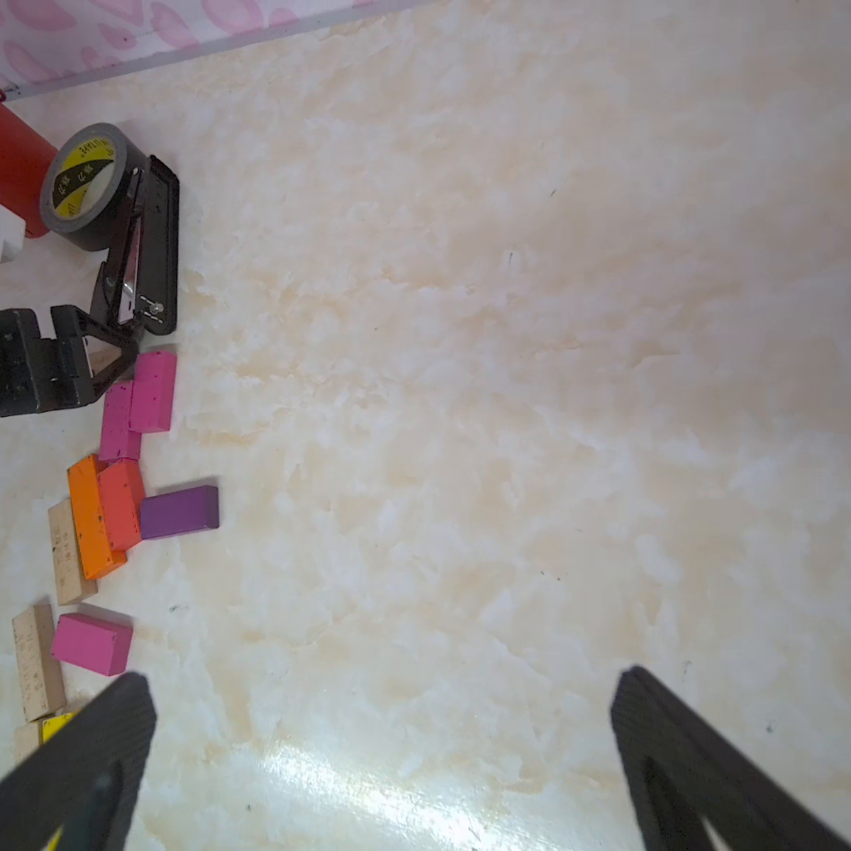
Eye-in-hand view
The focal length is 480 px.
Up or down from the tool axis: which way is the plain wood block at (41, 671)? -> Down.
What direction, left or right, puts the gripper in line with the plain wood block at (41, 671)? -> Left.
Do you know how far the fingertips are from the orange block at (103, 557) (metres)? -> 0.340 metres.
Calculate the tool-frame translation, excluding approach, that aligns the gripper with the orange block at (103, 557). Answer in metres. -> Left by 0.208 metres / down by 0.157 metres.
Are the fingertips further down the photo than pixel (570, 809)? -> No.
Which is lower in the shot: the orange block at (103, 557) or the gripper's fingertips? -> The gripper's fingertips.
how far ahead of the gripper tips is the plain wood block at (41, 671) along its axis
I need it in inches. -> 7.1 inches.
